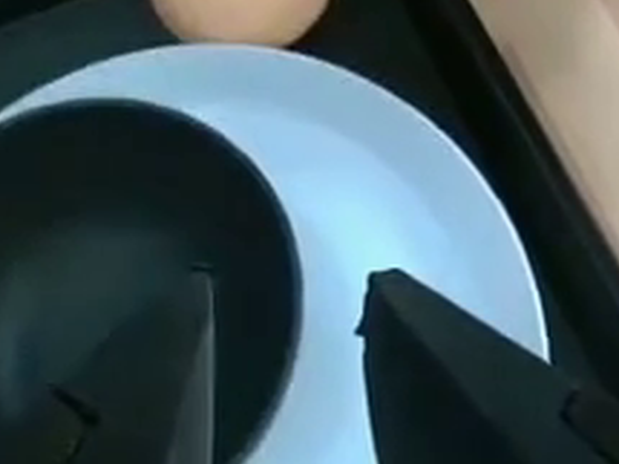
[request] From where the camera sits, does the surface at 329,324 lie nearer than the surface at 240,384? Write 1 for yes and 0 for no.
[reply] 0
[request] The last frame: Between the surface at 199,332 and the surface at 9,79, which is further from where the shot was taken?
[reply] The surface at 9,79
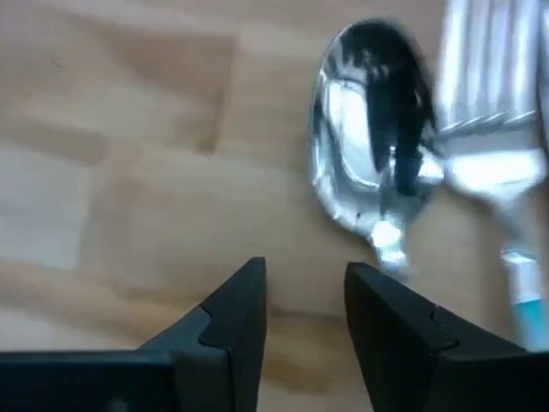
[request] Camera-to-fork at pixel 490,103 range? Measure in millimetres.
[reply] 111 millimetres
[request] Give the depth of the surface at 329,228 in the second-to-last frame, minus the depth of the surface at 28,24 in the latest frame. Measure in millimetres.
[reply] 260 millimetres
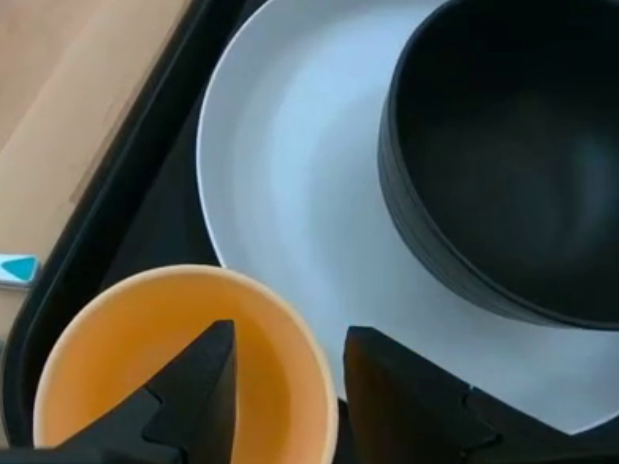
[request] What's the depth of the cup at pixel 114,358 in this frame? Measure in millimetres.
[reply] 154 millimetres
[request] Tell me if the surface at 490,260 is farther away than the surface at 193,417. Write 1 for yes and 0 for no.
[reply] 1
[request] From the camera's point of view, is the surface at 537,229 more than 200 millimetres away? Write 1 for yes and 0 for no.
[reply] 1
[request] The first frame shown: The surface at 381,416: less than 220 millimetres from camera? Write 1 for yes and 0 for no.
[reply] 1
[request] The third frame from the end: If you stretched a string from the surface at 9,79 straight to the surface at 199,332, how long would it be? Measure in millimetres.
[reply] 371 millimetres
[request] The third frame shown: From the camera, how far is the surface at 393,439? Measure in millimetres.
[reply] 80 millimetres
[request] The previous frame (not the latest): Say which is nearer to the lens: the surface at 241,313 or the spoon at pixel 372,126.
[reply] The surface at 241,313
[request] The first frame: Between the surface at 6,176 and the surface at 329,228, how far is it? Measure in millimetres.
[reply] 127 millimetres
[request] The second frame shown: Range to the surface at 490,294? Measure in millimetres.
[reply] 109 millimetres
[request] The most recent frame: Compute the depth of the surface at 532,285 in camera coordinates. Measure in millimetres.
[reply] 261 millimetres
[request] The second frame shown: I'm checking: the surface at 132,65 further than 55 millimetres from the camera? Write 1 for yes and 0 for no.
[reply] 1
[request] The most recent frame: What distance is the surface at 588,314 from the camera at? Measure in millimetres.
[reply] 231 millimetres
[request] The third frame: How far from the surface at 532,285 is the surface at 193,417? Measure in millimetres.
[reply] 232 millimetres
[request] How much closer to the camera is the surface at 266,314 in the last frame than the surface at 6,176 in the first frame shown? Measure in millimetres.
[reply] 176 millimetres
